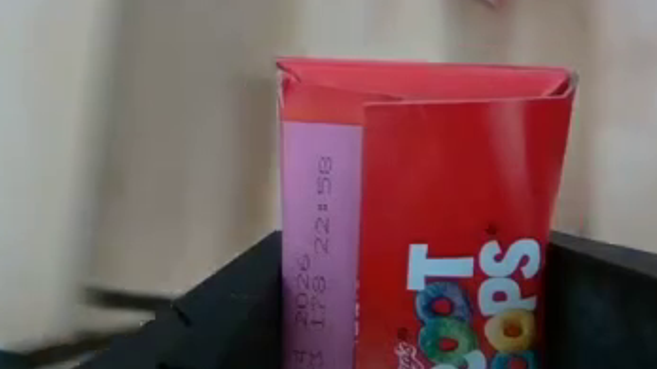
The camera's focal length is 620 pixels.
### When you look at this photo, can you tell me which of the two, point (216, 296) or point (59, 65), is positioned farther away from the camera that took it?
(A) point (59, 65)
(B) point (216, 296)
(A) point (59, 65)

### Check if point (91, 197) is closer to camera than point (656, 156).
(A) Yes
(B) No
(B) No

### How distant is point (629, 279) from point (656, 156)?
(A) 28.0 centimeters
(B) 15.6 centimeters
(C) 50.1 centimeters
(A) 28.0 centimeters

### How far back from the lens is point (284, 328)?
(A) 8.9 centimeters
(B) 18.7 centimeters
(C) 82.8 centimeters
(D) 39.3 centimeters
(A) 8.9 centimeters

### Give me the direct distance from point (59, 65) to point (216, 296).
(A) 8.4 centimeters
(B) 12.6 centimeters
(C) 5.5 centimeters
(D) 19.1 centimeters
(D) 19.1 centimeters

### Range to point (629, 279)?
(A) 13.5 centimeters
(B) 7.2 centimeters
(B) 7.2 centimeters

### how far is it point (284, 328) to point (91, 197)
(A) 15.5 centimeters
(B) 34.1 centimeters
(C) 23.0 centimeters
(B) 34.1 centimeters

